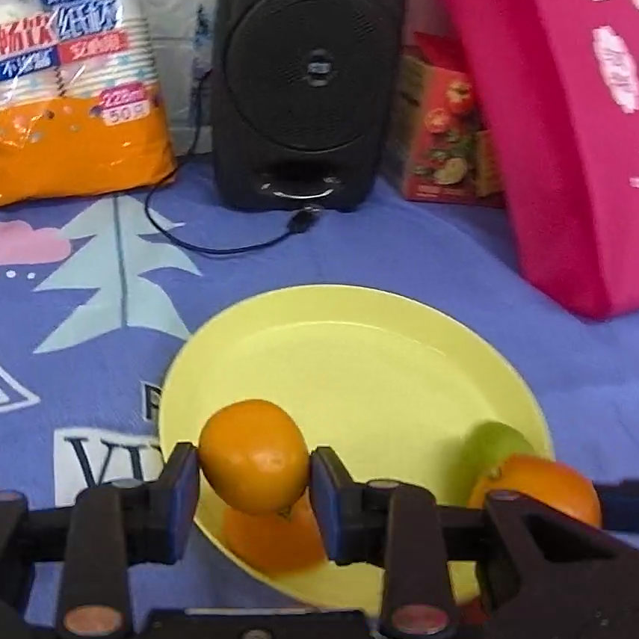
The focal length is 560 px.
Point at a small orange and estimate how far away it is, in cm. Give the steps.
Pixel: (252, 448)
Edge pixels: (240, 402), (268, 514)
Size in the image = √((268 − 240)² + (514 − 402)²) = 115 px
True size ≈ 3.1 cm
Distance from the camera = focal length × true size ÷ size in the image = 560 × 3.1 ÷ 115 = 15.1 cm
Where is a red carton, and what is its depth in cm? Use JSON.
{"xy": [439, 148], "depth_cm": 40.0}
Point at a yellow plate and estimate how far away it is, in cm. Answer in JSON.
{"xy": [380, 377], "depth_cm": 28.1}
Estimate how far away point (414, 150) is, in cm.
40.3
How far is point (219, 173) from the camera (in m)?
0.374
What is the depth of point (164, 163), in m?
0.387
